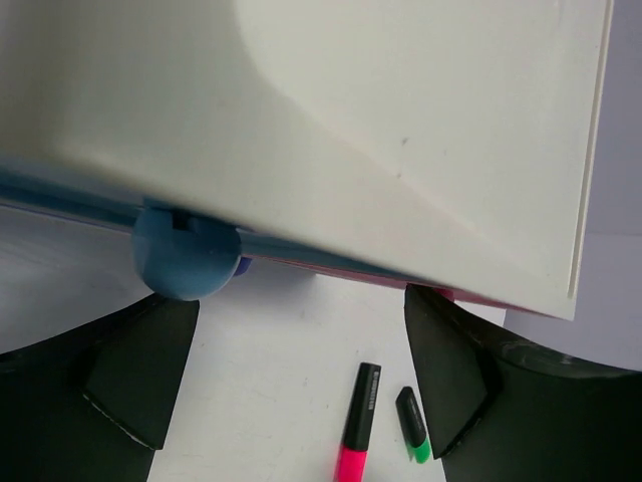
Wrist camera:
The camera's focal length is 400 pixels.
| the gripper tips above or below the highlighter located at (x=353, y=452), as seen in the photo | Above. |
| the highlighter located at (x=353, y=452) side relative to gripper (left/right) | Right. |
